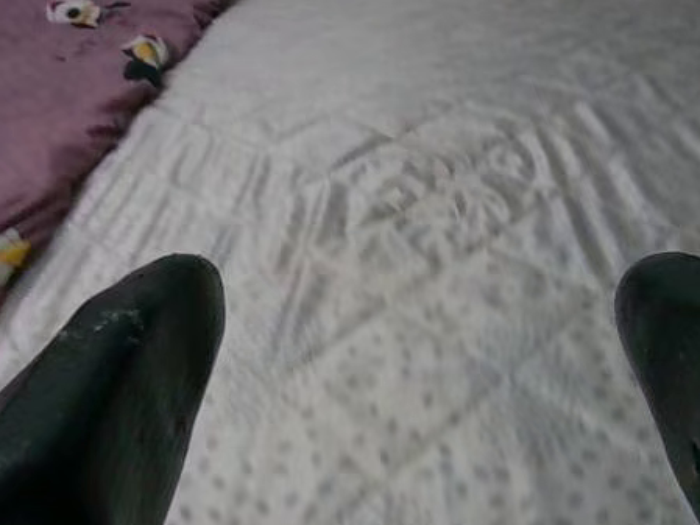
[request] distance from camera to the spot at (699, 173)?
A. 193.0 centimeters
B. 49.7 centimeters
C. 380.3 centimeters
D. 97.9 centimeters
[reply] B
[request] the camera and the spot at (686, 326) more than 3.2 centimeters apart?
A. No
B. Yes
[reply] B
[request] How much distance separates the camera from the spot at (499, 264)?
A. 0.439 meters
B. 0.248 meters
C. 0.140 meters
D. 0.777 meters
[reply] A
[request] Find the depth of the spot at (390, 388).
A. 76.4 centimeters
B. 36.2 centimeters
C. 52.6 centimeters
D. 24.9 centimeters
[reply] B
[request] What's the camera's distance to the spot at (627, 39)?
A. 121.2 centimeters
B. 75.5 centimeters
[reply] B
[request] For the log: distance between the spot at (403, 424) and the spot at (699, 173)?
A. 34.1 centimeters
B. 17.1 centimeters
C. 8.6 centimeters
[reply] A
